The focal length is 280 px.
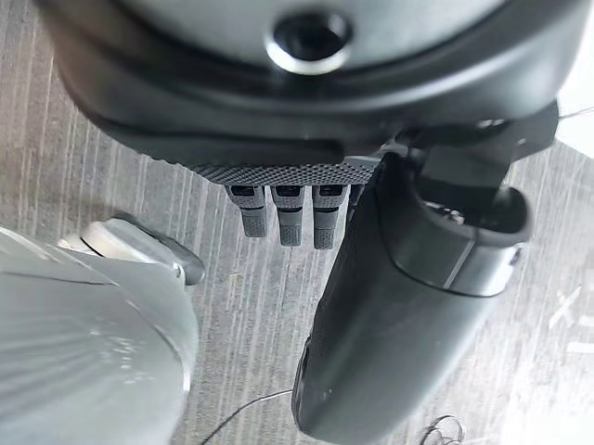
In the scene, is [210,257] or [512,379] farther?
[512,379]

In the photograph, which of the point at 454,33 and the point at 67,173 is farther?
the point at 67,173

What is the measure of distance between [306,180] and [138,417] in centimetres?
17.9

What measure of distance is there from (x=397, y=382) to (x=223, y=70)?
2.93 inches

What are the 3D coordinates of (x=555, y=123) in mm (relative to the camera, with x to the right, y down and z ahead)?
(46, -21, 53)

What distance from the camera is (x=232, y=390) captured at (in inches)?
24.62

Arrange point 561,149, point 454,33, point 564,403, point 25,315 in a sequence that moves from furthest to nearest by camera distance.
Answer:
point 564,403
point 561,149
point 25,315
point 454,33

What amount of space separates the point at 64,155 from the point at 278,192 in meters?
0.550

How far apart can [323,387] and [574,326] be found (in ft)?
4.591

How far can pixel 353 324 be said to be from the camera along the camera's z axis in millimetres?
65

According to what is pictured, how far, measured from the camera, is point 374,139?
5.5cm

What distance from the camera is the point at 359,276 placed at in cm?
6.2

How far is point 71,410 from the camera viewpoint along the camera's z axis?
135mm

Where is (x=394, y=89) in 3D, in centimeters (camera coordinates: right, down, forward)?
(1.3, -2.3, 4.5)

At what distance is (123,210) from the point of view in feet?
1.685

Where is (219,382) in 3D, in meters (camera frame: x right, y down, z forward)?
(-0.199, 0.322, 0.614)

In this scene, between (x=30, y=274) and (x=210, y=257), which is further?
(x=210, y=257)

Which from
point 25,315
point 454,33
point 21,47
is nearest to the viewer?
point 454,33

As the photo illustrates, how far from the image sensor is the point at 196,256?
553mm

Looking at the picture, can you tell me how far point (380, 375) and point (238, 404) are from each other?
690 millimetres

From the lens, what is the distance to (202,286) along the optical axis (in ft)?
1.868

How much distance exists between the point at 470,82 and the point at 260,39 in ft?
0.107

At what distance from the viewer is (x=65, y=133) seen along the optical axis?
47.8cm
